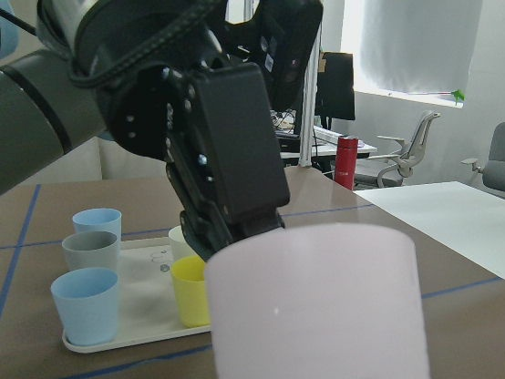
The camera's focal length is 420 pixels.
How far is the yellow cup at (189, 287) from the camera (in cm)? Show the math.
Real size ≈ 9.6 cm
Endpoints: (186, 257), (193, 327)
Size in pixels = sqrt((193 - 186)^2 + (327 - 257)^2) = 70 px
Depth = focal length * real size / size in pixels = 420 * 9.6 / 70 = 57.6 cm
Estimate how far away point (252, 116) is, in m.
0.18
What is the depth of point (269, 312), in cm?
11.6
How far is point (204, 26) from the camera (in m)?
0.22
